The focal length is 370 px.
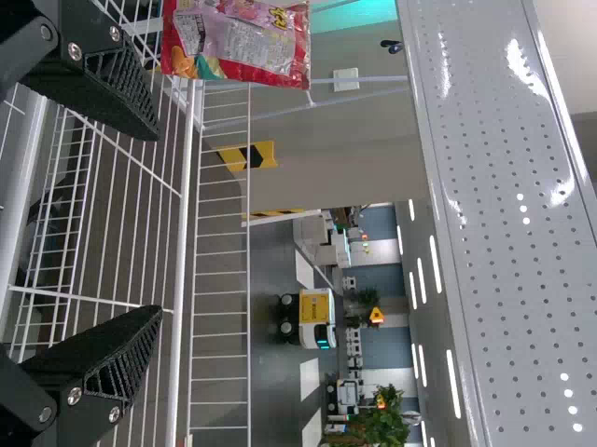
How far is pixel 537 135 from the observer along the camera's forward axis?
0.477 m

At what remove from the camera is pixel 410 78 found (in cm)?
53.5

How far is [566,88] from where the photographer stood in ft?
5.004

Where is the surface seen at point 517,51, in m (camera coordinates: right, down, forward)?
(0.307, -0.244, 0.521)

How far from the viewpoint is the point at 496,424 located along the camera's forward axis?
15.27 inches

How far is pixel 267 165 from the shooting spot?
1732 millimetres

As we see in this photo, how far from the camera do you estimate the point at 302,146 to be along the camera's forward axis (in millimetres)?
1690

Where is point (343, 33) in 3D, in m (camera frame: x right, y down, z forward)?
(0.204, -0.937, 1.819)

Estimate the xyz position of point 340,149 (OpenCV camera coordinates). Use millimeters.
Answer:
(168, -325, 1658)

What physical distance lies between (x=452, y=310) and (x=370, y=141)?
4.197 feet

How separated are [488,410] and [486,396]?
0.014 m

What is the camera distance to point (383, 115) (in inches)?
64.14

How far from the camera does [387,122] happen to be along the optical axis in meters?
1.621

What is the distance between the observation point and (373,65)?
1731 mm

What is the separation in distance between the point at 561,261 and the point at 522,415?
0.588 feet

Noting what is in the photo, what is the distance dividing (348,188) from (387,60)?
0.671m

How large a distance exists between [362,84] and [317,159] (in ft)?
1.331
